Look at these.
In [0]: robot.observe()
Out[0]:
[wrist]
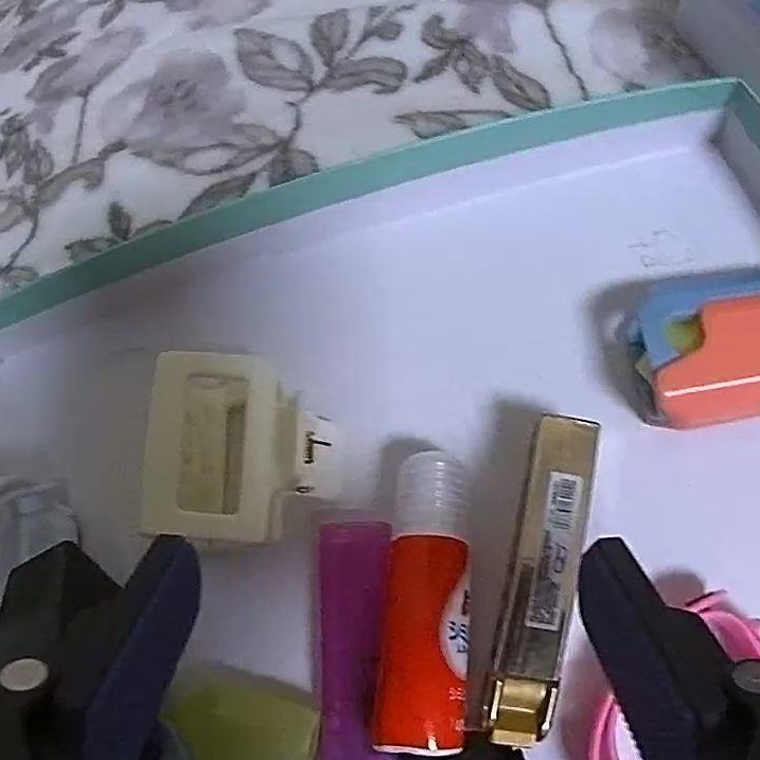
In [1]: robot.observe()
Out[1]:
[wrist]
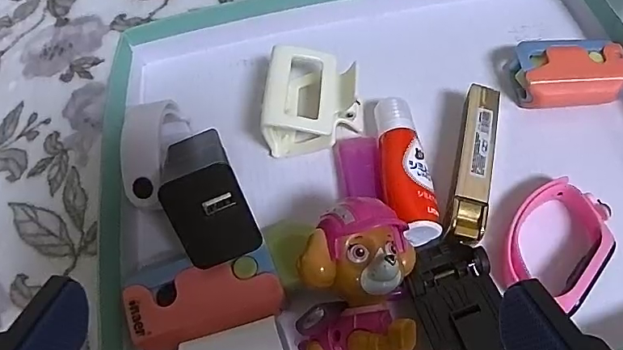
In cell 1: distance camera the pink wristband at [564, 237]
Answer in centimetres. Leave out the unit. 20.9
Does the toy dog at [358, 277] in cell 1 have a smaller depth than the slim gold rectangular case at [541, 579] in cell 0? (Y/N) N.
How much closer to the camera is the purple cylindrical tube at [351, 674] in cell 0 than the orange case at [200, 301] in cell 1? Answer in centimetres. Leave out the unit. 4.7
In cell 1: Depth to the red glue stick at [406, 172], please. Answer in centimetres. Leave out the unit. 21.4
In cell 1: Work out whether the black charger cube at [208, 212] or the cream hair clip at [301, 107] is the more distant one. cream hair clip
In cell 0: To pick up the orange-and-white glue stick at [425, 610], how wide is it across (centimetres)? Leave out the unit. 1.8
